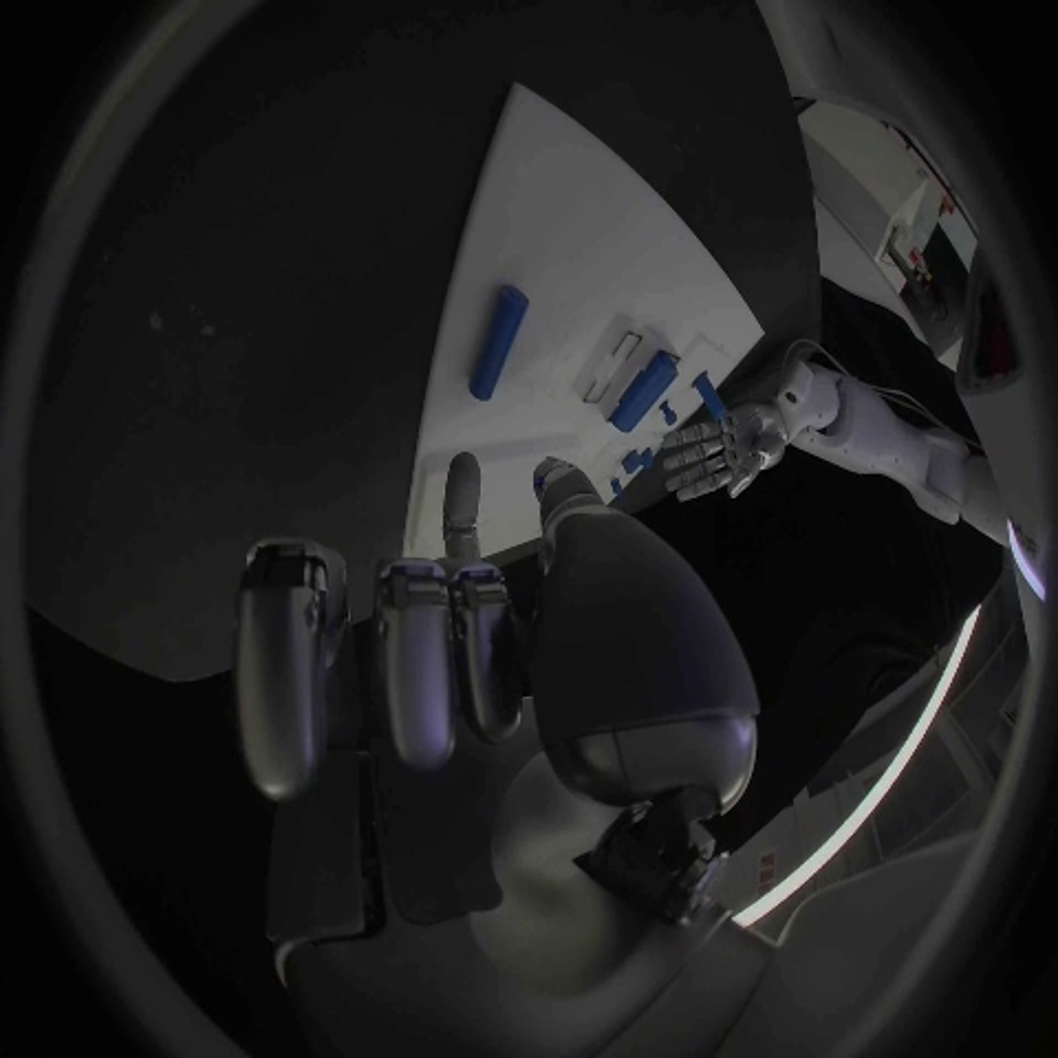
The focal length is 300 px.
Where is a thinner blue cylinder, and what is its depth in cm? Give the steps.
Location: (508, 314)
Endpoints: (479, 400), (516, 289)
Size in the image = √((516 - 479)² + (400 - 289)²) = 117 px
True size ≈ 5.0 cm
Distance from the camera = focal length × true size / size in the image = 300 × 5.0 / 117 = 12.8 cm
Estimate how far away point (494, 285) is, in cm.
11.9
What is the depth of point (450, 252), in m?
0.101
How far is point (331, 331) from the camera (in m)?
0.103
